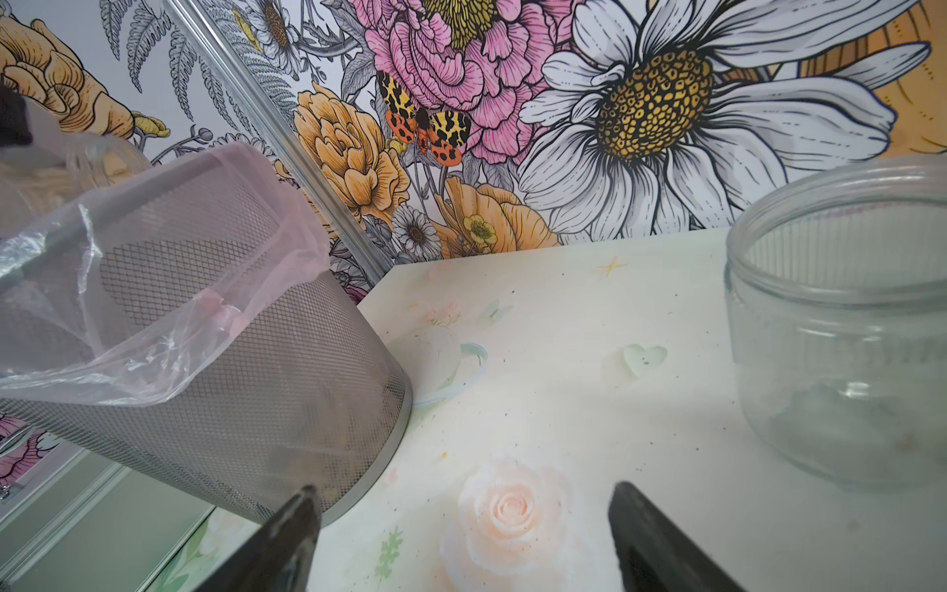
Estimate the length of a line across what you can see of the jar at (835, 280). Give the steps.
Physical span ≈ 14.7 cm
Endpoints: (835, 169), (835, 480)
Span in the image = 480 - 169 = 311 px
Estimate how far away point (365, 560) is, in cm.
27.9
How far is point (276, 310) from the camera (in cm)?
26.6
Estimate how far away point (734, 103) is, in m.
0.28
